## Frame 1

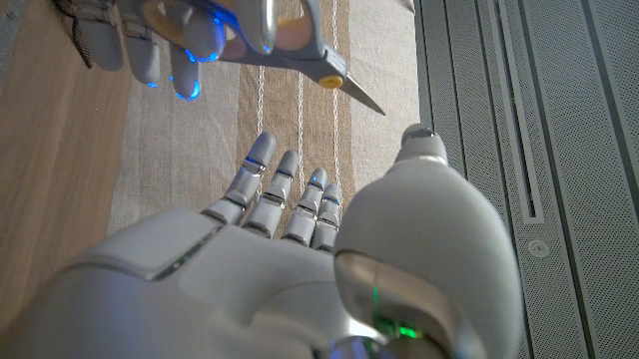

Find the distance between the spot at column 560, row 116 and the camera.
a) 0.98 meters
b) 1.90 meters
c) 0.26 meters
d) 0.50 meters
a) 0.98 meters

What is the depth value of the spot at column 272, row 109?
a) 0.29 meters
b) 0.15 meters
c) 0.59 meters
c) 0.59 meters

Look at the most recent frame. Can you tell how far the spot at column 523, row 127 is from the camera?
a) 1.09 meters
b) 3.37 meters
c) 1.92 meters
a) 1.09 meters

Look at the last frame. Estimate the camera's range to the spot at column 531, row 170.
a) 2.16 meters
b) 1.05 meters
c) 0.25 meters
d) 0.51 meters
b) 1.05 meters

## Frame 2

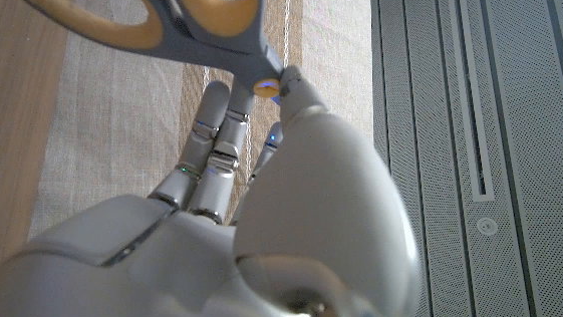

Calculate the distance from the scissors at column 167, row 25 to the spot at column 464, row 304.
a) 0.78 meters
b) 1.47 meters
b) 1.47 meters

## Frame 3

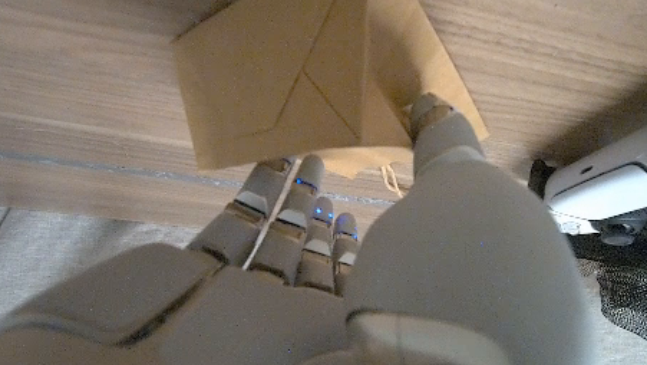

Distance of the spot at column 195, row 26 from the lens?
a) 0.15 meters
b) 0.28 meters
a) 0.15 meters

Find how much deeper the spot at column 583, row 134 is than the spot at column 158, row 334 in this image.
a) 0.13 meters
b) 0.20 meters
a) 0.13 meters

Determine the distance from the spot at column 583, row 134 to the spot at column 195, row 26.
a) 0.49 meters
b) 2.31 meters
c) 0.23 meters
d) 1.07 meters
c) 0.23 meters

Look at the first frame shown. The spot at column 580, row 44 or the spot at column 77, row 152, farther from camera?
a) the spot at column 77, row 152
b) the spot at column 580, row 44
b) the spot at column 580, row 44

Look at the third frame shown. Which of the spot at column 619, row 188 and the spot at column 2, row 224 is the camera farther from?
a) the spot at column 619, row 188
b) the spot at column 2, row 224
b) the spot at column 2, row 224

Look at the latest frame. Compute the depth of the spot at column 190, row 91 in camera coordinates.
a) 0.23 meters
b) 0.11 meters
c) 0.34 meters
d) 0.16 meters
d) 0.16 meters

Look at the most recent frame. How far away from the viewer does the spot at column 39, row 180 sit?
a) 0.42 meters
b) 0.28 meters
a) 0.42 meters

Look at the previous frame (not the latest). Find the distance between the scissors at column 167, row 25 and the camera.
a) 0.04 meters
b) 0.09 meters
b) 0.09 meters

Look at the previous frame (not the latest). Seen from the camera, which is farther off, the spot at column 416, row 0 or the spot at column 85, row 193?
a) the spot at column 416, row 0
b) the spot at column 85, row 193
a) the spot at column 416, row 0

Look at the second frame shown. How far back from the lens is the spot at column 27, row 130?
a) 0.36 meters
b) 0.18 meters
a) 0.36 meters

